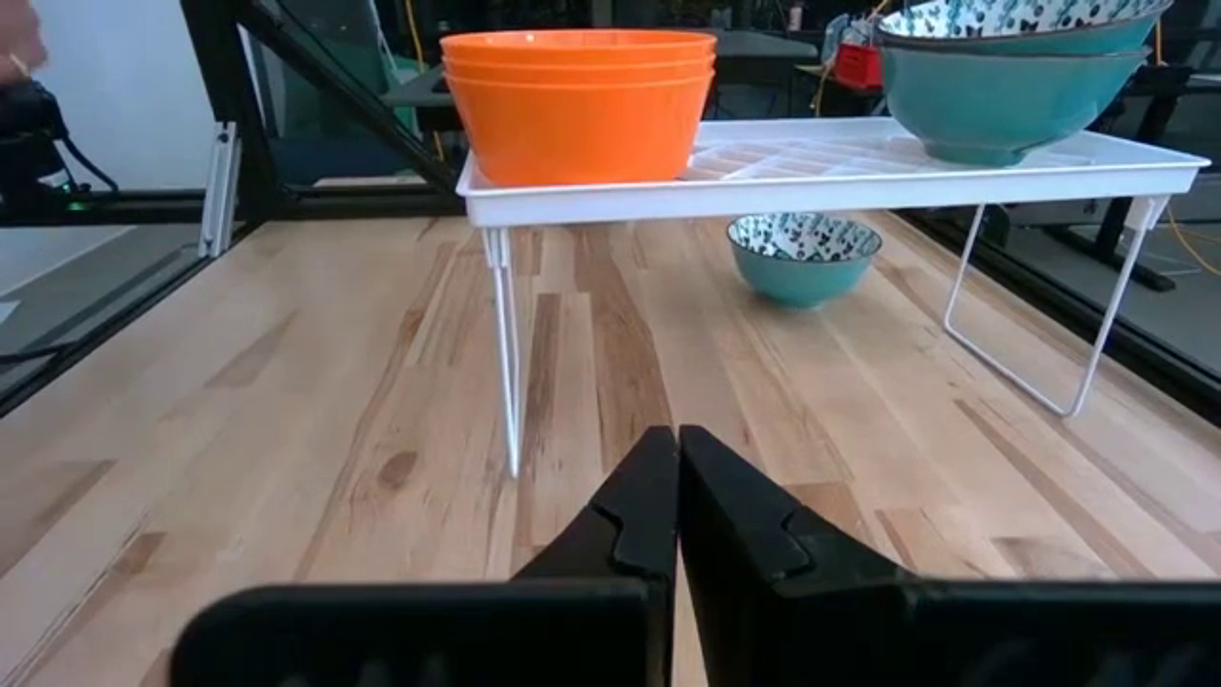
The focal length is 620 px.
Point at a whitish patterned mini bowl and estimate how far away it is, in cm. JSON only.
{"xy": [825, 239], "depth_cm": 51.7}
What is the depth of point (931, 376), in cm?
41.4
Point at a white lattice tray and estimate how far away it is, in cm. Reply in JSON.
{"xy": [769, 165], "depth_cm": 32.6}
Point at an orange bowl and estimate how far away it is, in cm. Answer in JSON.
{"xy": [558, 134], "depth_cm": 25.7}
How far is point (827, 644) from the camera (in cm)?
4.6
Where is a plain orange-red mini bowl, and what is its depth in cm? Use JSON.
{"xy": [569, 75], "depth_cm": 24.3}
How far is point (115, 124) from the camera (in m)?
2.080
